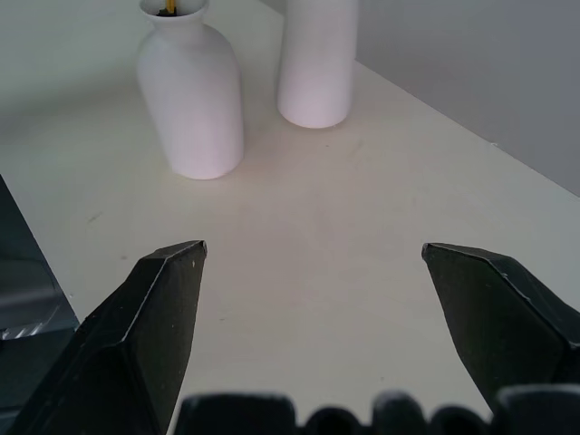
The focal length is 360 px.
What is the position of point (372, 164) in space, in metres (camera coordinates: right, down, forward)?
(0.090, -0.054, 0.368)

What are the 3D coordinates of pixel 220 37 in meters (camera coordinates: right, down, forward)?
(-0.048, -0.135, 0.266)

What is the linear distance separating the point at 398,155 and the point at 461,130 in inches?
3.73

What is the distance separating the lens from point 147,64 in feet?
0.83

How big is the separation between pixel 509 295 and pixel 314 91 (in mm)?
301

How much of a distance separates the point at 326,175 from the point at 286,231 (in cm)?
7.9

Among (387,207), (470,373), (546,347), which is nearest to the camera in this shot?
(546,347)

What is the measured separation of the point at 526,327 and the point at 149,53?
0.883ft

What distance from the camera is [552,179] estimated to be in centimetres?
37.3

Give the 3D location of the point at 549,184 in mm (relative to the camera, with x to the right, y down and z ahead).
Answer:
(276, -34, 368)

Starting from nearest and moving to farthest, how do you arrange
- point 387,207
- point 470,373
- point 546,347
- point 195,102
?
1. point 546,347
2. point 470,373
3. point 195,102
4. point 387,207

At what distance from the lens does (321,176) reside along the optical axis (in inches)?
13.97

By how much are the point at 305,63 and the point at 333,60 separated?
24 millimetres

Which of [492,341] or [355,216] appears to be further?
[355,216]

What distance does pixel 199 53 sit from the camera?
0.25 m

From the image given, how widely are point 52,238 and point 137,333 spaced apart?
29.2cm

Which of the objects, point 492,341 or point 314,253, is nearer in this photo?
point 492,341

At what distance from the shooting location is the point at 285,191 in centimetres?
34.0

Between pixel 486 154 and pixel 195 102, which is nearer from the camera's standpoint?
pixel 195 102

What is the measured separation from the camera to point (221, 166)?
0.33 metres

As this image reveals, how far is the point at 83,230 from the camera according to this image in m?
0.30

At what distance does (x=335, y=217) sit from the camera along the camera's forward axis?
326 mm

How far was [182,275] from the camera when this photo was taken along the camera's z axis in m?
0.08
